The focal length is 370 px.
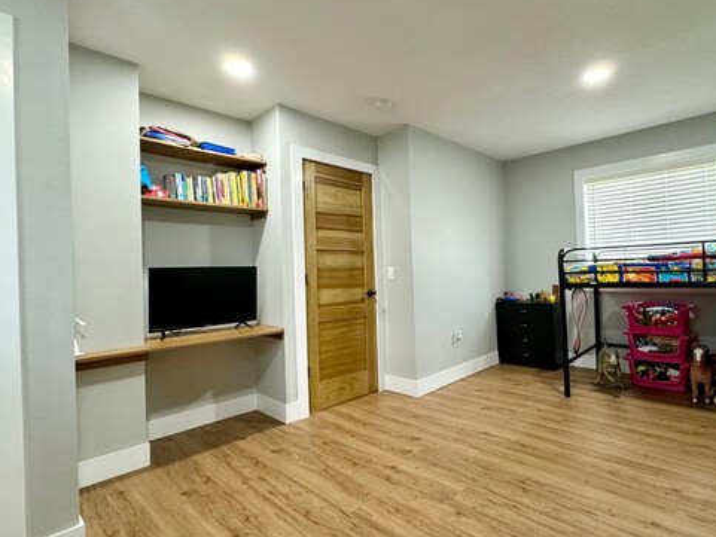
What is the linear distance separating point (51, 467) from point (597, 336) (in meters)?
4.32

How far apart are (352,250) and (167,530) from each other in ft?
7.79

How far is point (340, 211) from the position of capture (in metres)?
3.52

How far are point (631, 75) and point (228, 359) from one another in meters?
3.84

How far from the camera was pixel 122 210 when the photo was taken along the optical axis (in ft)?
8.36

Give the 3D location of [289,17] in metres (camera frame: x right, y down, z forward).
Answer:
(-0.34, -1.34, 2.03)

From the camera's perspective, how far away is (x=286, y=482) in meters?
2.19

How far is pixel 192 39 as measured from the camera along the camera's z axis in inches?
89.6

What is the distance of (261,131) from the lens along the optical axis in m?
3.33

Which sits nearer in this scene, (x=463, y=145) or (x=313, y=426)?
(x=313, y=426)

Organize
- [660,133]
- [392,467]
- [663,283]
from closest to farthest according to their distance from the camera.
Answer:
[392,467] < [663,283] < [660,133]

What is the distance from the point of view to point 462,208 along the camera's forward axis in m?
4.06

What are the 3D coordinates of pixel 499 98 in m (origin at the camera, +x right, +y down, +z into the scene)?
(1.17, -1.39, 2.90)

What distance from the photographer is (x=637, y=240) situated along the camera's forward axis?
3.56m

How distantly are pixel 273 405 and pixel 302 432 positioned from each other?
1.57 feet

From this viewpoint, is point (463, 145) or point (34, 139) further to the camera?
point (463, 145)

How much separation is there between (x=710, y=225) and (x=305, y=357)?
3.92 m

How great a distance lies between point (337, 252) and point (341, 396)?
52.1 inches

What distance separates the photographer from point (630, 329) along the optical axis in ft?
10.4

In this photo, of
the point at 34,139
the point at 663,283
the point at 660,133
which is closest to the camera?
the point at 34,139

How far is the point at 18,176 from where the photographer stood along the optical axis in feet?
5.45

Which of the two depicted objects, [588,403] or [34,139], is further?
[588,403]

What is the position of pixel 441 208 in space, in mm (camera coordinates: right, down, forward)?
(903, -624, 3801)
